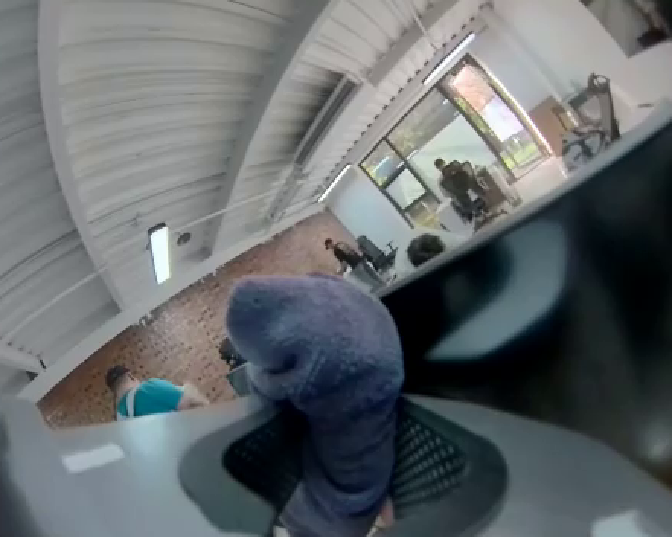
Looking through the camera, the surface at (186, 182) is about 2.2m away.
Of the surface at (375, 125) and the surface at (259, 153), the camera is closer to the surface at (259, 153).
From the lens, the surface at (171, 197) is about 2.2m away.
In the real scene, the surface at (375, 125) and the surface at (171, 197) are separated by 4.2m, point to point.
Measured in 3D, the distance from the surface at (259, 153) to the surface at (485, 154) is 4.3m.
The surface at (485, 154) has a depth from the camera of 3.9m.
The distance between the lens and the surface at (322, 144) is 3.1m.
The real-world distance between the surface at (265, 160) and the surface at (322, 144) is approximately 0.8m.
